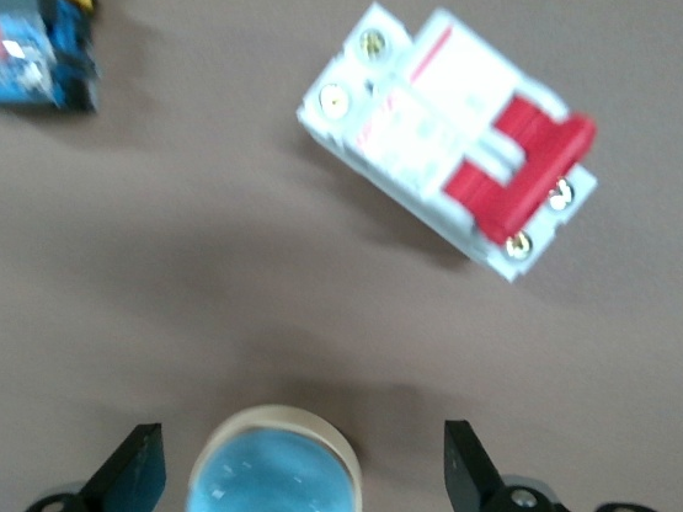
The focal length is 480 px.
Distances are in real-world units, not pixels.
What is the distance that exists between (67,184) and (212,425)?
0.11 metres

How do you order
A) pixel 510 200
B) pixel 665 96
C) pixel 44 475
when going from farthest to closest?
pixel 44 475, pixel 665 96, pixel 510 200

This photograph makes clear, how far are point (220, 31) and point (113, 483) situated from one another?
0.14 m

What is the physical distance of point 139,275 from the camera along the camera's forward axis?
0.18 meters

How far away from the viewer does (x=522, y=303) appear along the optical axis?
0.571ft

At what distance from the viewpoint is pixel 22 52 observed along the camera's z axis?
14.0 cm

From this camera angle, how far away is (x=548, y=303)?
17.4 centimetres

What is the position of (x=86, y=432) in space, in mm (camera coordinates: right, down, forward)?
(-101, 70, 185)

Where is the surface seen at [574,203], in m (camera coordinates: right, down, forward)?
(0.062, -0.014, 0.128)

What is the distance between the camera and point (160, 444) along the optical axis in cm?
14.8

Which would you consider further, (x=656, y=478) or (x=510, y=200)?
(x=656, y=478)

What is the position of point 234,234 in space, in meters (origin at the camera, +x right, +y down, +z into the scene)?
(-0.039, -0.008, 0.174)

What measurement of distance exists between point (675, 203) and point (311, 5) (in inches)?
5.71

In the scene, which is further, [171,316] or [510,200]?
[171,316]

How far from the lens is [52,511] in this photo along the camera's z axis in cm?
10.1

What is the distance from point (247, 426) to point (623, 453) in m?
0.14

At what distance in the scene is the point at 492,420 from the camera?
0.18m

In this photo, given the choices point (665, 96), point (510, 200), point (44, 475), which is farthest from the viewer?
point (44, 475)

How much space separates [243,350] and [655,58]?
0.18 meters

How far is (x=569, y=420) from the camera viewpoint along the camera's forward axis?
0.587 feet

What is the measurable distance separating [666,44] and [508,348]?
11.8 centimetres

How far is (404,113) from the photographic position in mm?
106

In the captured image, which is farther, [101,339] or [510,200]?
[101,339]
